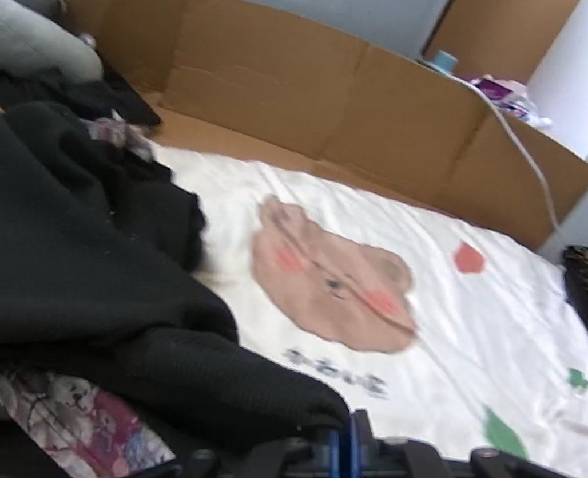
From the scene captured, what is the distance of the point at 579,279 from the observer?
0.581 m

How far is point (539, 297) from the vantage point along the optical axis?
563mm

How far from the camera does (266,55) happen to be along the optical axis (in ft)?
2.064

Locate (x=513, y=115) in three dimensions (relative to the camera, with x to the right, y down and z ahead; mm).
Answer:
(322, -202, 561)

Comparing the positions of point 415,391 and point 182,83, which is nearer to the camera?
point 415,391

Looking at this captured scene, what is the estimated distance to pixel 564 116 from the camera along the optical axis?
2.140ft

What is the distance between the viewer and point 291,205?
0.533m

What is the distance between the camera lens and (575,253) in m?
0.611

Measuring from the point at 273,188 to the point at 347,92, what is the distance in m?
0.219

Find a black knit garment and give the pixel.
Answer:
[57,262]

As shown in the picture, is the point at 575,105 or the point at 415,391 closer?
the point at 415,391

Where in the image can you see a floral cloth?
[86, 421]

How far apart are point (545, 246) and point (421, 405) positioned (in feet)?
1.596

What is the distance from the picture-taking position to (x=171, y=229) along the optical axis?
0.368 meters

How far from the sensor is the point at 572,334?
0.516 m

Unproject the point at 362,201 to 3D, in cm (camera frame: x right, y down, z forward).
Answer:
(9.8, -5.5, 60.5)

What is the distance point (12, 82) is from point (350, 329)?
1.555 ft

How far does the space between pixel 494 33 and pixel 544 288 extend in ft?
1.949

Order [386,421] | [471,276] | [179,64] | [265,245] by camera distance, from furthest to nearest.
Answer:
[179,64] → [471,276] → [265,245] → [386,421]
